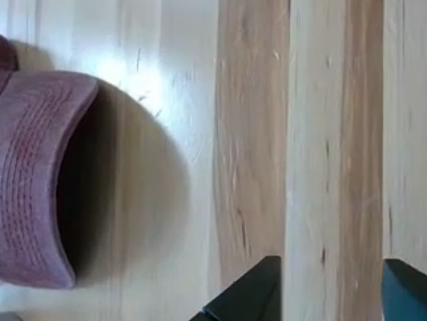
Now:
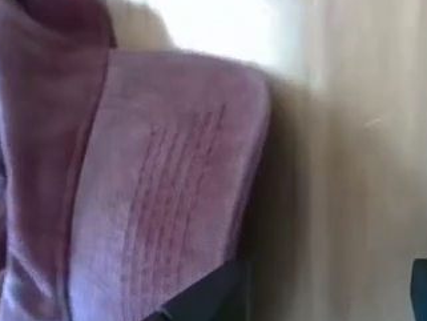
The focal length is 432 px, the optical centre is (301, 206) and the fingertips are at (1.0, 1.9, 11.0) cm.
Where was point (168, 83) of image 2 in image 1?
[44, 83]
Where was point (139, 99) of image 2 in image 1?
[24, 91]
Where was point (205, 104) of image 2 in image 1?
[61, 92]
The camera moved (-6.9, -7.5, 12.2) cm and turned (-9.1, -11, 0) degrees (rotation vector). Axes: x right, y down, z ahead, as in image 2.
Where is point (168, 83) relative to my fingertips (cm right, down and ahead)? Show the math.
Same point in image 1: (44, 83)
Lens distortion: small
Without the rotation = (44, 83) rotated by (9.1, 11, 0) degrees = (135, 20)
Disparity in y = 20 - 83 = -63 px
Pixels from centre = 20 - 206 = -186 px
Depth = (focal length * move down - pixels from centre * move ahead) / disparity = (432 * (-7.5) - (-186) * 12.2) / (-63) = (-3240 - (-2269.2)) / (-63) = -970.8 / (-63) = 15.4 cm
Right of the camera = (x - centre x) * depth / focal length = (168 - 301) * 15.4 / 432 = -4.7 cm
Down from the camera = (y - centre y) * depth / focal length = (83 - 206) * 15.4 / 432 = -4.4 cm
From the fingertips = (right, down, depth) - fingertips = (-4.7, -4.4, 15.4) - (1.0, 1.9, 11.0) = (-5.7, -6.3, 4.4) cm
Is that point where the fingertips would close? no
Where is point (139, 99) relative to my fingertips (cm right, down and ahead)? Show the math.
Same point in image 1: (24, 91)
Lens distortion: small
Without the rotation = (24, 91) rotated by (9.1, 11, 0) degrees = (118, 29)
Disparity in y = 29 - 99 = -70 px
Pixels from centre = 29 - 206 = -177 px
Depth = (focal length * move down - pixels from centre * move ahead) / disparity = (432 * (-7.5) - (-177) * 12.2) / (-70) = (-3240 - (-2159.4)) / (-70) = -1080.6 / (-70) = 15.4 cm
Right of the camera = (x - centre x) * depth / focal length = (139 - 301) * 15.4 / 432 = -5.8 cm
Down from the camera = (y - centre y) * depth / focal length = (99 - 206) * 15.4 / 432 = -3.8 cm
From the fingertips = (right, down, depth) - fingertips = (-5.8, -3.8, 15.4) - (1.0, 1.9, 11.0) = (-6.8, -5.7, 4.4) cm
Is that point where the fingertips would close? no
